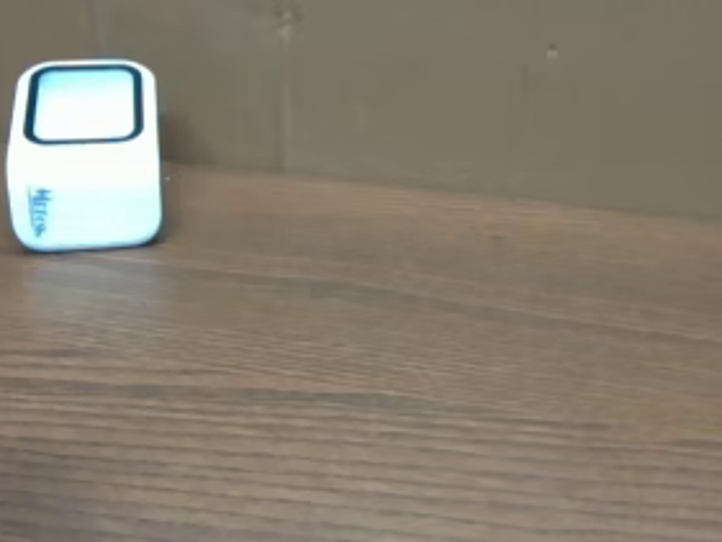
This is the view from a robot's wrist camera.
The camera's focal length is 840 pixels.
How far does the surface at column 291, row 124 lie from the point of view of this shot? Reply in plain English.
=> The camera is separated from the surface at column 291, row 124 by 63.4 centimeters.
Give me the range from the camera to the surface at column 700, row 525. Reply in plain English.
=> Measured from the camera, the surface at column 700, row 525 is 34.5 centimeters away.
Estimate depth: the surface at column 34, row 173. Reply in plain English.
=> The surface at column 34, row 173 appears at a camera distance of 50.1 centimeters.
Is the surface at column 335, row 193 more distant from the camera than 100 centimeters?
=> No.
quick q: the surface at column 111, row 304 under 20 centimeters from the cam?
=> No.
